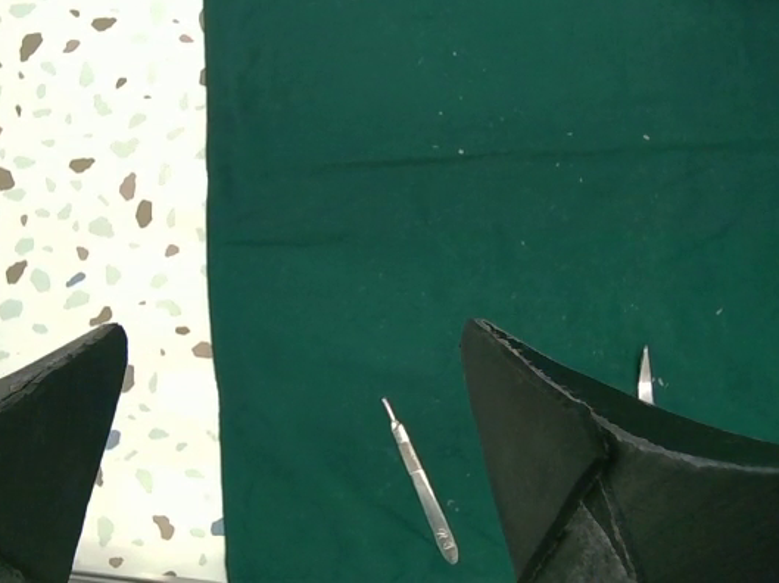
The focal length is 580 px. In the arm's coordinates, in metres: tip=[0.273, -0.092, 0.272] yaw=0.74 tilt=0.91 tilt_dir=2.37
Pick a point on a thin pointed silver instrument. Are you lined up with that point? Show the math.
Thin pointed silver instrument: pixel (445, 542)
Spot straight below the gripper: (335, 293)
Error right in the image: about 0.076 m
Error up in the image: about -0.167 m
Image right, in the arm's axes = (cos(yaw), sin(yaw)) = (cos(0.74), sin(0.74)) = (0.738, 0.674)
Image up, in the arm's axes = (-sin(yaw), cos(yaw)) = (-0.674, 0.738)
Move = error right * image right + error up * image up = 0.076 * (0.738, 0.674) + (-0.167) * (-0.674, 0.738) = (0.169, -0.072) m
Goal = tip + move = (0.273, -0.092) + (0.169, -0.072) = (0.442, -0.164) m
Length of the move = sqrt(0.169^2 + (-0.072)^2) = 0.184 m
Lined up (within 0.02 m)? 0.184 >= 0.02, so no
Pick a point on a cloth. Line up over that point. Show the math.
Cloth: pixel (495, 105)
Spot straight below the gripper: (335, 293)
Error right in the image: about 0.111 m
Error up in the image: about 0.134 m
Image right, in the arm's axes = (cos(yaw), sin(yaw)) = (cos(0.74), sin(0.74)) = (0.738, 0.674)
Image up, in the arm's axes = (-sin(yaw), cos(yaw)) = (-0.674, 0.738)
Move = error right * image right + error up * image up = 0.111 * (0.738, 0.674) + 0.134 * (-0.674, 0.738) = (-0.008, 0.174) m
Goal = tip + move = (0.273, -0.092) + (-0.008, 0.174) = (0.265, 0.082) m
Length of the move = sqrt((-0.008)^2 + 0.174^2) = 0.174 m
Lined up already (within 0.02 m)? 0.174 >= 0.02, so no
